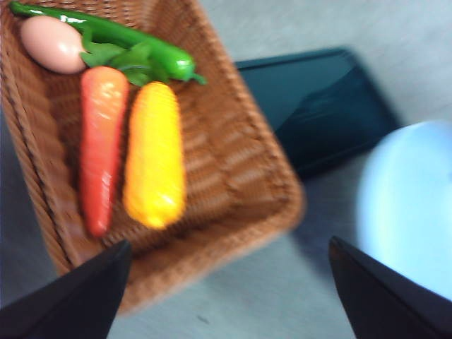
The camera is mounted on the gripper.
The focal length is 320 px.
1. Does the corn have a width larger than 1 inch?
Yes
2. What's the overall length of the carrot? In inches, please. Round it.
6
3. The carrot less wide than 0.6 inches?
No
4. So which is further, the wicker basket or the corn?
wicker basket
